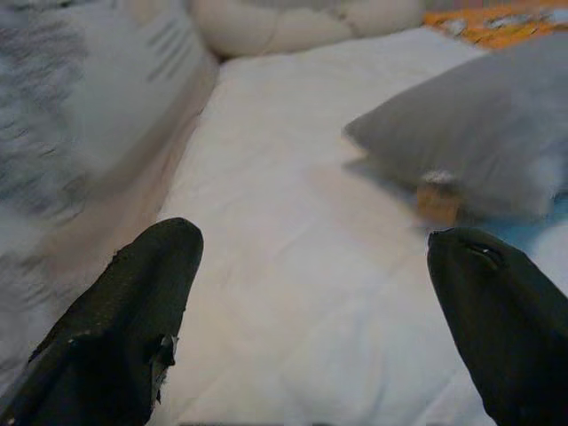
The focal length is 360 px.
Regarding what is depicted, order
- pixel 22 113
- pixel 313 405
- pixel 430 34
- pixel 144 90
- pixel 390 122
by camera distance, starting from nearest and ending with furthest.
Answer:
pixel 313 405
pixel 22 113
pixel 390 122
pixel 144 90
pixel 430 34

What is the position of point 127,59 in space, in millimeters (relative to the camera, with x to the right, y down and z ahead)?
(-241, -232, 542)

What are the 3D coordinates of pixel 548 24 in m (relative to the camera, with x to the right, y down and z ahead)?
(0.666, -0.487, 0.930)

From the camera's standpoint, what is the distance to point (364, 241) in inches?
15.96

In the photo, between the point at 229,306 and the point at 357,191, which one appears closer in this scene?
the point at 229,306

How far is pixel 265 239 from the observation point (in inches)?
16.83

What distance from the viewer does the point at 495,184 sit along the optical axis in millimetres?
302

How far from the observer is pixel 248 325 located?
13.39 inches

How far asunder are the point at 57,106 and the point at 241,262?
261 mm

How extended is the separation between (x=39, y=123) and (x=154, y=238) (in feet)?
1.192

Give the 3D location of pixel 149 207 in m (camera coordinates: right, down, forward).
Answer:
(-0.193, -0.010, 0.506)

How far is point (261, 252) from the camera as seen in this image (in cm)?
41.0

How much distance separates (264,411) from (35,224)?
0.862 ft

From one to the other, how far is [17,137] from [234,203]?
0.811 ft

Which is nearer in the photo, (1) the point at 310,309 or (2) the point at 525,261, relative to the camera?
(2) the point at 525,261

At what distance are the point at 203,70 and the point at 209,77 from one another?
2.8 centimetres

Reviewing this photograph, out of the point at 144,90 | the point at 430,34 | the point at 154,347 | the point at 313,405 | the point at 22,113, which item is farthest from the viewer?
the point at 430,34

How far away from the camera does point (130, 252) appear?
7.8cm

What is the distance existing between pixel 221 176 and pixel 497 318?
20.37 inches

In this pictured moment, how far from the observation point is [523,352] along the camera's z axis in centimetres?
6.5

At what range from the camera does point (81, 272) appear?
0.360 m

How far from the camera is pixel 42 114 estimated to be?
1.203 ft
